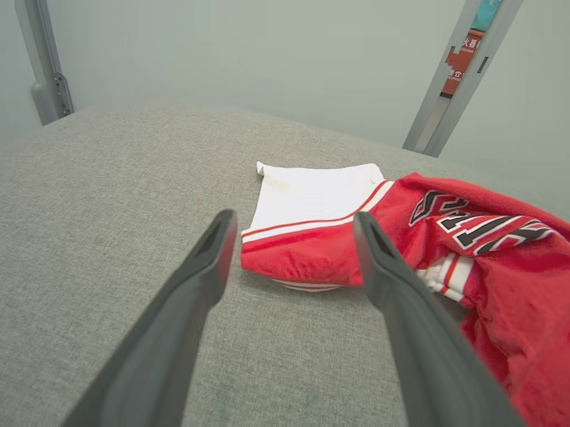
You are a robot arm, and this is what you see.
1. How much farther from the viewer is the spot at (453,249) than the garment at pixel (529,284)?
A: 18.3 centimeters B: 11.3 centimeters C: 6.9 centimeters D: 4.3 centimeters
D
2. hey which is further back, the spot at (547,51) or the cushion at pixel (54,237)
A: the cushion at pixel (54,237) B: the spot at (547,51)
B
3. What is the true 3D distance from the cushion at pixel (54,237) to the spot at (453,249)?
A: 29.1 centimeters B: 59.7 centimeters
A
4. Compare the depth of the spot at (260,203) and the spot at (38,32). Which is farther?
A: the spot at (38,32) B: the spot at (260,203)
A
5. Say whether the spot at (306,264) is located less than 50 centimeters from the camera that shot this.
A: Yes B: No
A
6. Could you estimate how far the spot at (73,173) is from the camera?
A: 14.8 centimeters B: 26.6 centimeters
B
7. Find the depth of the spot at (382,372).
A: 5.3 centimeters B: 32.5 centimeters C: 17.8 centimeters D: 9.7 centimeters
C
